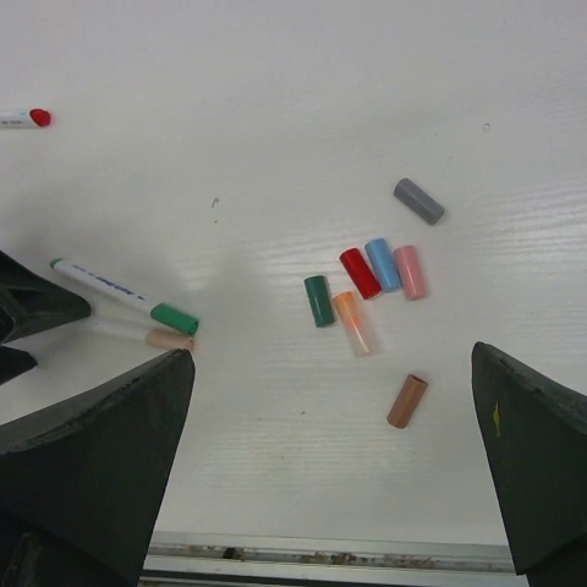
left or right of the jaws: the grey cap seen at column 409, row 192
Looks like right.

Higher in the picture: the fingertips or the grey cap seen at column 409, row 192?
The grey cap seen at column 409, row 192 is higher in the picture.

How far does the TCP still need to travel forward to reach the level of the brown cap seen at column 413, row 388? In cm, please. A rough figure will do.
6cm.

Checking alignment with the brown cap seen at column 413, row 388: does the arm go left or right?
Right, that's it.

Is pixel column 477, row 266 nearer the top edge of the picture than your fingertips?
Yes.

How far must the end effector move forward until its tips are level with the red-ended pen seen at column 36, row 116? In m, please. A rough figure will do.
That'd be 0.25m.

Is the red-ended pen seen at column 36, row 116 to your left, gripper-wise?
Yes.

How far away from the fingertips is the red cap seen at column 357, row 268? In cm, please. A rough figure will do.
The red cap seen at column 357, row 268 is 14cm away.

